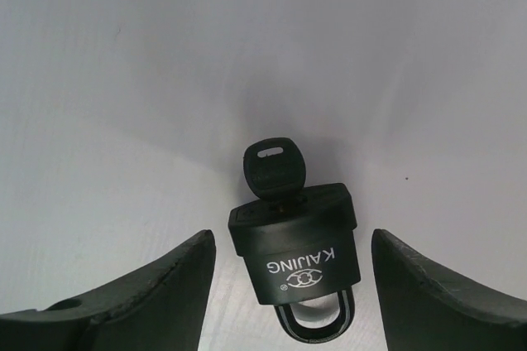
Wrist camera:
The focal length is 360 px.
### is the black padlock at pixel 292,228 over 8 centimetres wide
no

